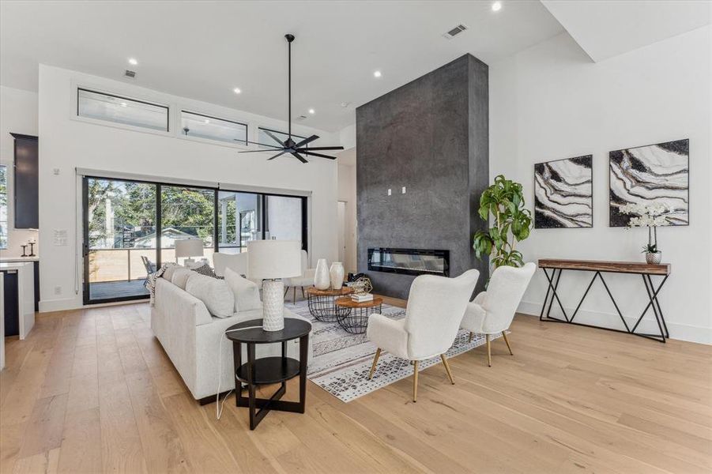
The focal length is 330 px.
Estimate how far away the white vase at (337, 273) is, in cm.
439.8
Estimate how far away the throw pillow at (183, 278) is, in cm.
307.8
